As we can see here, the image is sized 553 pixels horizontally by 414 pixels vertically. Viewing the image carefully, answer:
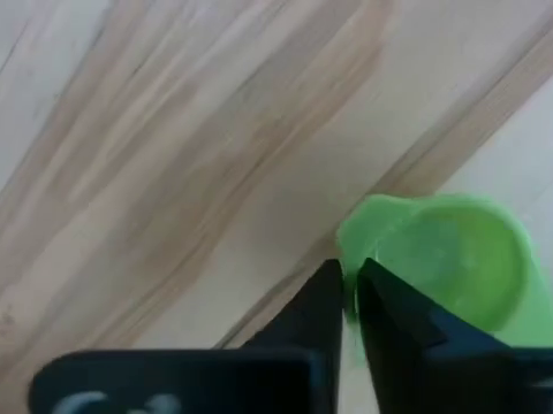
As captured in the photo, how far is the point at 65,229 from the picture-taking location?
0.362 feet

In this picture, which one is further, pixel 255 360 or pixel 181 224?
pixel 181 224

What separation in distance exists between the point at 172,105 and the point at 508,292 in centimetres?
11.8

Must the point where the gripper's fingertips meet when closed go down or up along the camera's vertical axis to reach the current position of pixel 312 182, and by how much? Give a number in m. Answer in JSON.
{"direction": "up", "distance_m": 0.027}

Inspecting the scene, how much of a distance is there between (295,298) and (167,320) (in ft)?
0.192

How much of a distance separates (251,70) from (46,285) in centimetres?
8.6

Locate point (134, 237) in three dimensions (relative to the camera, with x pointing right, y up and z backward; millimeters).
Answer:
(-41, -9, -112)

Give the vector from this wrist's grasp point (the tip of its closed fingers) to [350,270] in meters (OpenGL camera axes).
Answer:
(0.002, 0.001, -0.004)

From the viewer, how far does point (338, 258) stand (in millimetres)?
116

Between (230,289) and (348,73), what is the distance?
7.3cm

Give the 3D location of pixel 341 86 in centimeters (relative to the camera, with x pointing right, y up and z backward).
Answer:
(1.8, 3.3, -10.1)

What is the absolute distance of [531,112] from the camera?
10.4 centimetres

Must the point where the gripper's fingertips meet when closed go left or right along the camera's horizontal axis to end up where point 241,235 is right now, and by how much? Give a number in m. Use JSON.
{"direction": "left", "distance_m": 0.031}

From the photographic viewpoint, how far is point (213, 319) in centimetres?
12.1

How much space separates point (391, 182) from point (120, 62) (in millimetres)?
80

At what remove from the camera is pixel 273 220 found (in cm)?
11.2

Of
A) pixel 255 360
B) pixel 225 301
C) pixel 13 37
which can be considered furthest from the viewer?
pixel 225 301

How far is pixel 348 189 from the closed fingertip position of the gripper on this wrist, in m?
0.026

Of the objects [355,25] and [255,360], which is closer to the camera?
[255,360]

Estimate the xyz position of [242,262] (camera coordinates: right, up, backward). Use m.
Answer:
(-0.010, -0.017, -0.115)

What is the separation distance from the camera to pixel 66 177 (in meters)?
0.106

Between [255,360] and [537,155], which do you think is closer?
[255,360]

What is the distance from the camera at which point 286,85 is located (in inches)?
3.96

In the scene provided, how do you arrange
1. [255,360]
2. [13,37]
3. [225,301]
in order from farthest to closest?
[225,301] → [13,37] → [255,360]

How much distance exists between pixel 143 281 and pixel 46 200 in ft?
0.112

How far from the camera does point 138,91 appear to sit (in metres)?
0.100

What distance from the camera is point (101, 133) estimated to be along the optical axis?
0.338 ft
